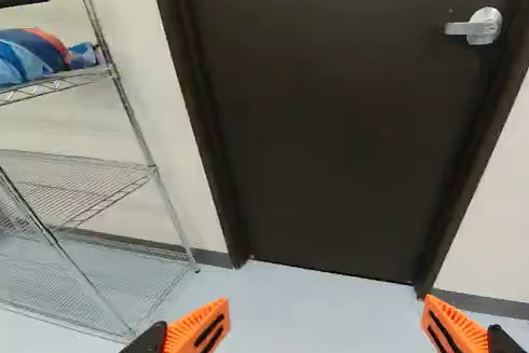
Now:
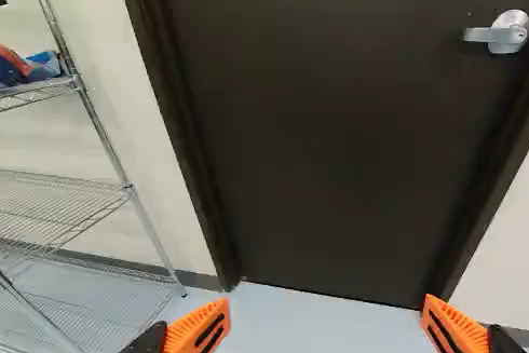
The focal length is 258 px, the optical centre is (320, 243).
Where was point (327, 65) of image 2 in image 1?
[329, 56]
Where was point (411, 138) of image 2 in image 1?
[403, 121]
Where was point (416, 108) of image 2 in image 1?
[406, 93]
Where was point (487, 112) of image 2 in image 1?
[467, 97]
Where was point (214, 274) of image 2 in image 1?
[225, 251]
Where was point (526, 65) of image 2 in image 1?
[498, 55]
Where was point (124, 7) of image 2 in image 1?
[155, 3]
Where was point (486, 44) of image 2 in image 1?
[465, 36]
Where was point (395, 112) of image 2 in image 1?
[388, 97]
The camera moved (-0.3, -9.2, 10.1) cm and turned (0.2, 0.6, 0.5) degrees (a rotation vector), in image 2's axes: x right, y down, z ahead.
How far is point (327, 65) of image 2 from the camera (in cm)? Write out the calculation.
In image 1: (329, 56)
Lens distortion: small
With the camera's turn undone = (329, 56) rotated by (-0.2, -0.6, -0.5) degrees = (325, 57)
Shift in y = 57 - 65 = -8 px, too small to triangulate
Depth by eye ≈ 60.4 cm
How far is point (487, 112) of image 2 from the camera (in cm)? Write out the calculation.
In image 1: (467, 97)
Lens distortion: small
With the camera's turn undone = (467, 97) rotated by (-0.2, -0.6, -0.5) degrees = (462, 98)
Shift in x = 462 - 487 = -25 px
Pixels from centre = 462 - 320 = 142 px
Depth = (focal length × move right - pixels from centre × move ahead) / shift = (258 × (-0.3) - 142 × 10.1) / (-25) = (-77.4 - 1434.2) / (-25) = -1511.6 / (-25) = 60.5 cm
